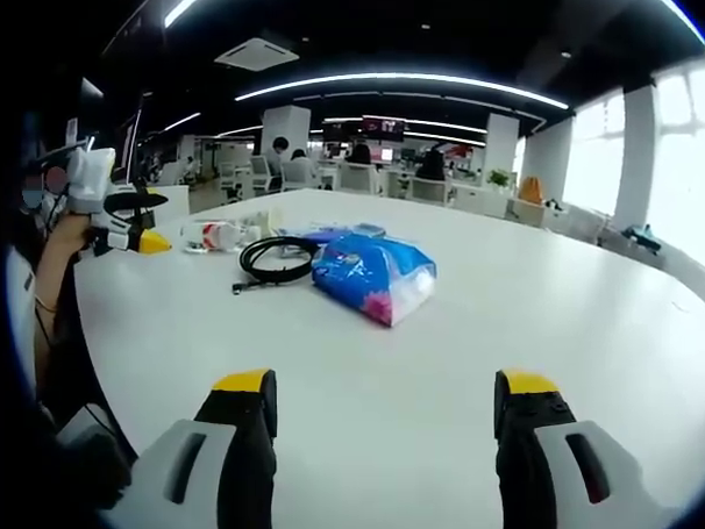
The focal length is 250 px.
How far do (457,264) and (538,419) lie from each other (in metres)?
0.41

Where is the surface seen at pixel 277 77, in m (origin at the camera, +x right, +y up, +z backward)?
(-1.626, 3.730, -3.728)

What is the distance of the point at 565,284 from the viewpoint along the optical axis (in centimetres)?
36.8

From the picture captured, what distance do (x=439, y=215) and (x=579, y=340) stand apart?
70.0cm

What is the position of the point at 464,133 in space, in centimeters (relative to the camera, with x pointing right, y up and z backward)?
(246.4, 300.2, -457.9)

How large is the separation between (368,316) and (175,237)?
21.78 inches

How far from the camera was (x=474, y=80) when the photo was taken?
3.00m

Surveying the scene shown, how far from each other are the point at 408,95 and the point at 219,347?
5.87m

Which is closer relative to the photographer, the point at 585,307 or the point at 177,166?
the point at 585,307

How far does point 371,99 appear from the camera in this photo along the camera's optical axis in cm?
480.0

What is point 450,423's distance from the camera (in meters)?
0.15

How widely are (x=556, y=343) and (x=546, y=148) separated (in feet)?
17.56

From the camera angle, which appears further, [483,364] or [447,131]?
[447,131]

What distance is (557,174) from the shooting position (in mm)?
3011

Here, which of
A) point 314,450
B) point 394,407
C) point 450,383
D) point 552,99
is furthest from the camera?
point 552,99

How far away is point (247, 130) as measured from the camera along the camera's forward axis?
16.376ft

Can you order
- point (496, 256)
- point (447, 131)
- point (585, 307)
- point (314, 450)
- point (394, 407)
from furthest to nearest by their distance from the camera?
1. point (447, 131)
2. point (496, 256)
3. point (585, 307)
4. point (394, 407)
5. point (314, 450)

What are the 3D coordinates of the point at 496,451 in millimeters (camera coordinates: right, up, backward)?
(101, -141, -119)

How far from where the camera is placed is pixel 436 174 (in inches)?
125.79

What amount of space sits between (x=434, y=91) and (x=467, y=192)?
8.613ft

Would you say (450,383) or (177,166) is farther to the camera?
(177,166)

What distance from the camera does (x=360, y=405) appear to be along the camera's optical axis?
6.79 inches

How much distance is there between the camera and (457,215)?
880 mm
